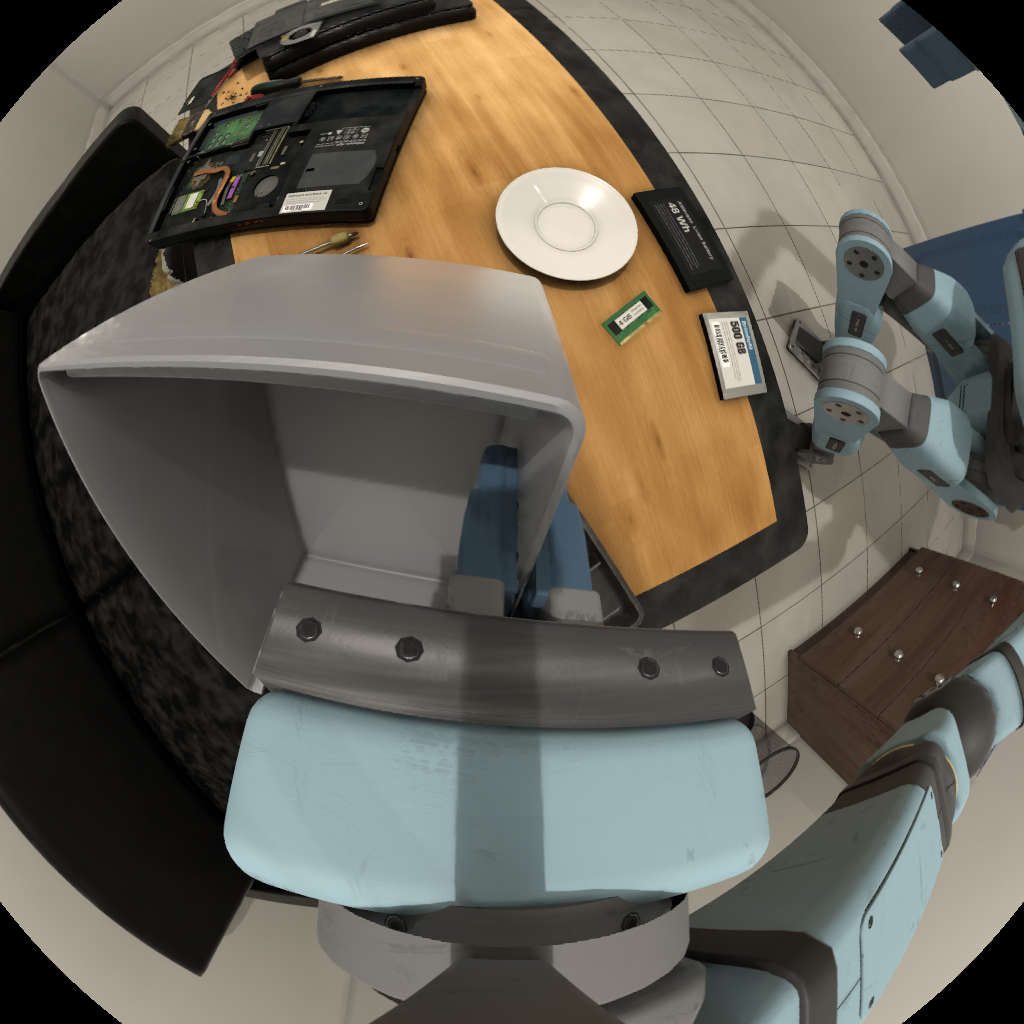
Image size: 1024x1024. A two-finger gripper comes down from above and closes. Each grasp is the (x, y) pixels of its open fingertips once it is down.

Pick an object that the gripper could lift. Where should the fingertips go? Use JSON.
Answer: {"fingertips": [[703, 359], [760, 354]]}

